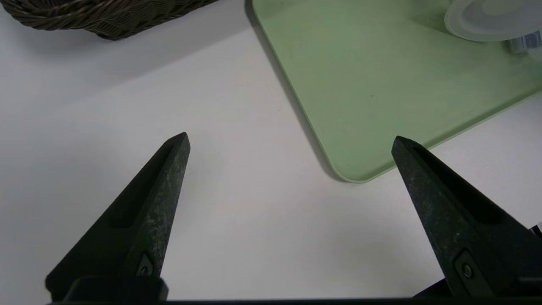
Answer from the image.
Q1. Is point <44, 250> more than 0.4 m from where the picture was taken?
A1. No

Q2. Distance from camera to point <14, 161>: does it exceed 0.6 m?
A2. No

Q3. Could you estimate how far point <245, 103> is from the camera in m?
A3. 0.319 m

